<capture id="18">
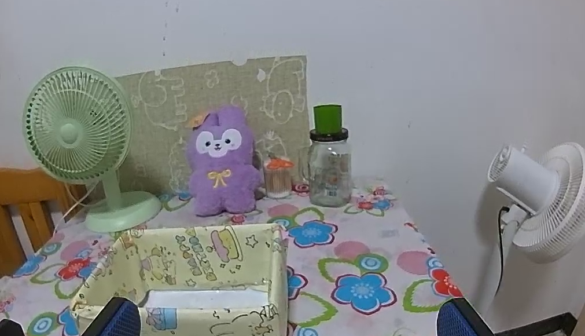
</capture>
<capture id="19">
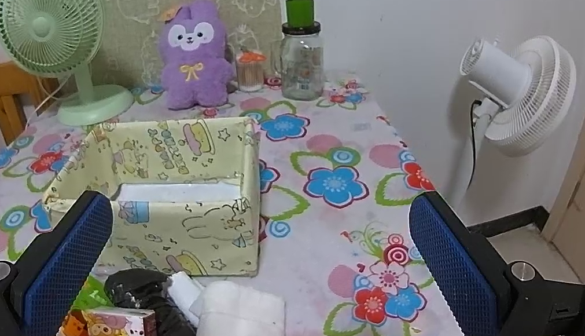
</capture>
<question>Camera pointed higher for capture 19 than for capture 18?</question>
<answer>no</answer>
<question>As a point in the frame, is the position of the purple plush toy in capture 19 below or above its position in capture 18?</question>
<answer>above</answer>
